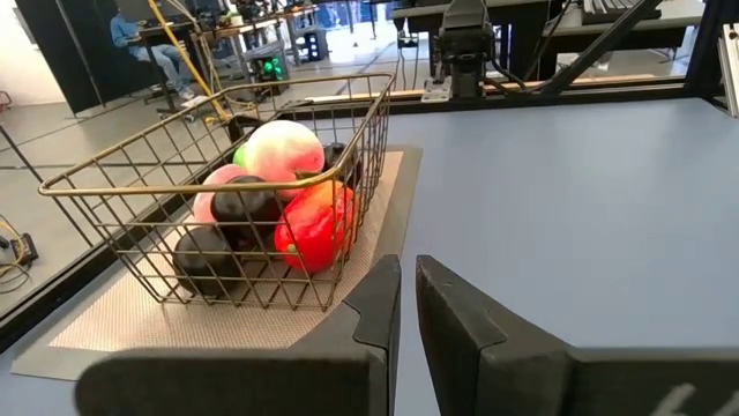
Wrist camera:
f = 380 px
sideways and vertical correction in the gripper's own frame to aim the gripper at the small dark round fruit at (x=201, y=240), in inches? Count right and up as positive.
[-6.0, -2.9]
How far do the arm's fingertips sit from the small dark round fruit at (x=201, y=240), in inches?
9.9
